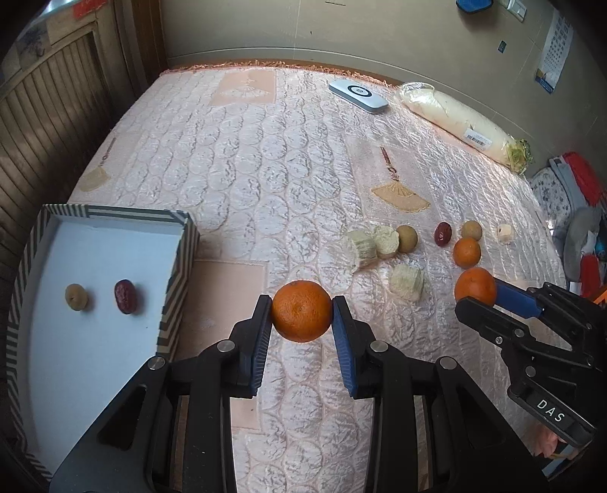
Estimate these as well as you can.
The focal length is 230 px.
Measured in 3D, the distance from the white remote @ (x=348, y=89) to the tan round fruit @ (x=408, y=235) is 276 mm.
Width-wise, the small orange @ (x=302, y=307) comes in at 29 mm.
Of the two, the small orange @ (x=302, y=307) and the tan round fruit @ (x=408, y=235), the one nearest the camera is the small orange.
